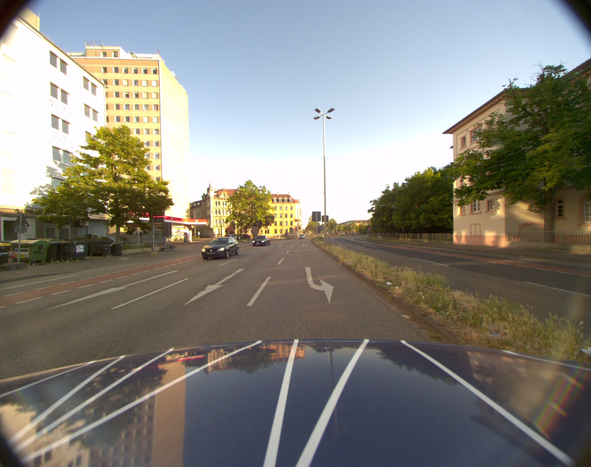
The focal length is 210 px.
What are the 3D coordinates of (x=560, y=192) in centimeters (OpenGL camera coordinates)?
(2111, 348, -1661)

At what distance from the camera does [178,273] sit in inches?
374

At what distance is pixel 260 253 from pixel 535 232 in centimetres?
2313

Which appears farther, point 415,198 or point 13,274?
point 415,198

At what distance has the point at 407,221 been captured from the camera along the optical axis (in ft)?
103

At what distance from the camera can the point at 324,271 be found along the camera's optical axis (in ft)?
29.0

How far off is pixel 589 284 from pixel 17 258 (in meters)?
25.6

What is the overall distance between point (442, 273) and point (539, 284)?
248 centimetres

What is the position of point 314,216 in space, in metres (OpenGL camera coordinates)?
(4.95, 5.21, -55.79)

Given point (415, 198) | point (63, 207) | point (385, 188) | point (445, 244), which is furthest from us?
point (385, 188)

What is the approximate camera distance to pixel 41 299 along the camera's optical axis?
604cm

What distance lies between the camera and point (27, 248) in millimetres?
12018

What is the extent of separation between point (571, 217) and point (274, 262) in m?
22.9

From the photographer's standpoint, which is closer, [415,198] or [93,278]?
[93,278]

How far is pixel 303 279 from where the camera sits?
751 centimetres

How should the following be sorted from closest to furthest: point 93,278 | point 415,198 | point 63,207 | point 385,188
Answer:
point 93,278 < point 63,207 < point 415,198 < point 385,188

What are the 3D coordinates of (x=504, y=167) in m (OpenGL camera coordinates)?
(15.20, 4.96, -15.17)

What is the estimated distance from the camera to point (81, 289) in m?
7.18

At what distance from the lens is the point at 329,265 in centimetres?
1058

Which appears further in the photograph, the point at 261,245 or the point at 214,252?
the point at 261,245

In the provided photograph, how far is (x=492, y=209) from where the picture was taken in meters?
18.9

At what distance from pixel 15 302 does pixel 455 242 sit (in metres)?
30.7

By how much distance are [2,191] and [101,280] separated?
15441 mm
